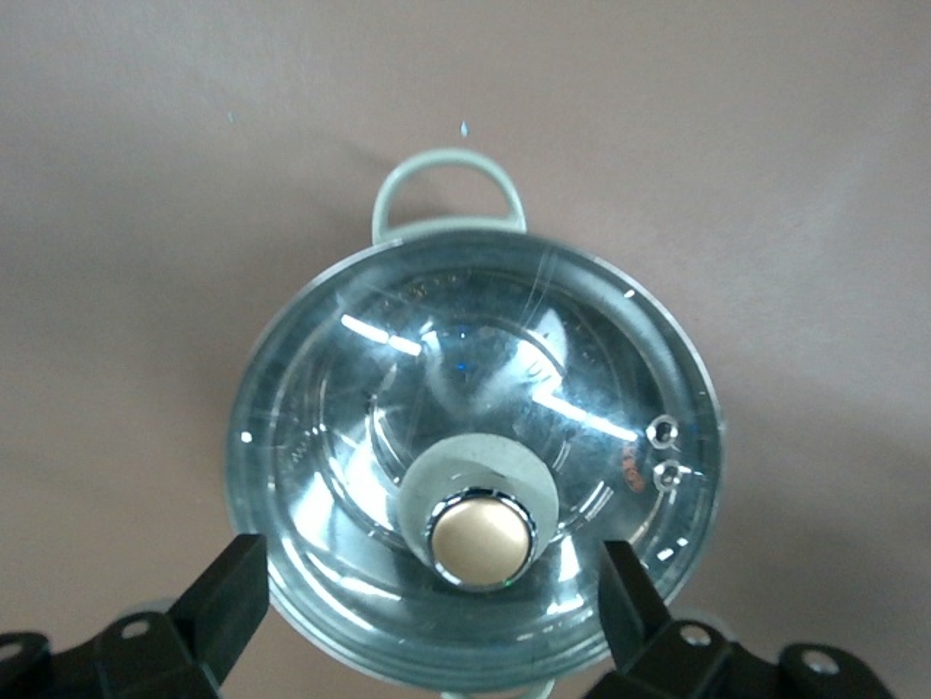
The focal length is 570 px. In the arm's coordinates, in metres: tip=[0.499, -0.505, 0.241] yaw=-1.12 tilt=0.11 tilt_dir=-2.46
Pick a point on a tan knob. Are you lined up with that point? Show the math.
Tan knob: at (482, 539)
Spot straight below the gripper: (440, 481)
Offset right in the picture ≈ 0.015 m
Offset up in the picture ≈ -0.019 m
Picture right, in the arm's axes = (cos(yaw), sin(yaw)) = (cos(-1.12), sin(-1.12)) = (0.436, -0.900)
Picture up, in the arm's axes = (-sin(yaw), cos(yaw)) = (0.900, 0.436)
Move = offset right * picture right + offset up * picture up = 0.015 * (0.436, -0.900) + (-0.019) * (0.900, 0.436) = (-0.011, -0.022) m
New position = tip + move = (0.499, -0.505) + (-0.011, -0.022) = (0.488, -0.527) m
Length of the move = sqrt((-0.011)^2 + (-0.022)^2) = 0.025 m
Lined up (within 0.02 m)? 0.025 >= 0.02, so no
